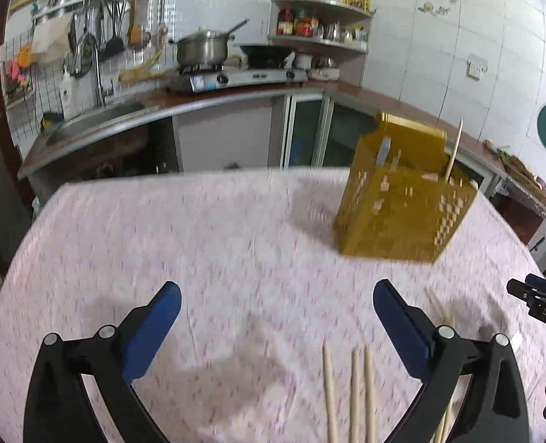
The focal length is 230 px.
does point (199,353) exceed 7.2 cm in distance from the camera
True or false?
true

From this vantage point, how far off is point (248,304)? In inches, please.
8.8

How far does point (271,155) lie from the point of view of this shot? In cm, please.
131.9

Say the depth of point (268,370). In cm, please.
17.6

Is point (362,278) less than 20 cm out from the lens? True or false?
false

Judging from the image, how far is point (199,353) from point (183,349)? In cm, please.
1.6

